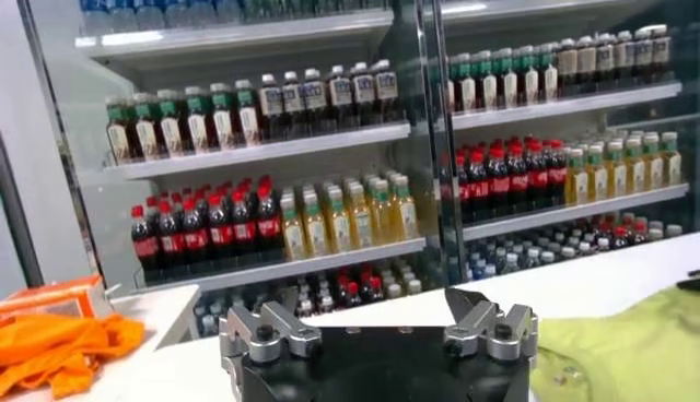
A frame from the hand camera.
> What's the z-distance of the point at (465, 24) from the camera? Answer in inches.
46.8
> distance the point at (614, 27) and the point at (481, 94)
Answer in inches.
30.4
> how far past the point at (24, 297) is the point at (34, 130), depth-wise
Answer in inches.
31.5
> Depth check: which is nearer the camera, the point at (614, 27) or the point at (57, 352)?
point at (57, 352)
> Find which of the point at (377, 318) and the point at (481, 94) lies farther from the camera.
point at (481, 94)
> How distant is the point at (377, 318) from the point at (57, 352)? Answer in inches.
19.0
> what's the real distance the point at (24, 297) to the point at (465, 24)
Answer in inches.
52.9
